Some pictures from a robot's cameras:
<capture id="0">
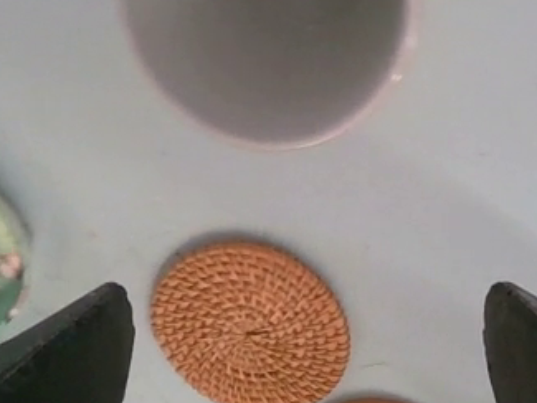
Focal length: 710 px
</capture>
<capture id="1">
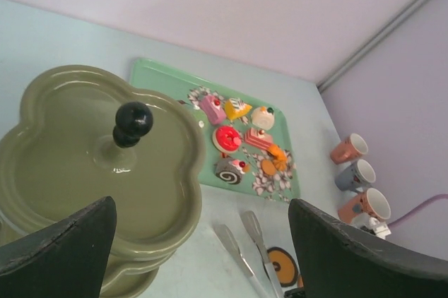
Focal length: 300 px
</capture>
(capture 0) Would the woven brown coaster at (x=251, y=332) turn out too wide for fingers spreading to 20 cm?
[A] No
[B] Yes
[A]
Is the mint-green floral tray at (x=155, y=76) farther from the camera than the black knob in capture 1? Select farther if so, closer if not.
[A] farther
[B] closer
[A]
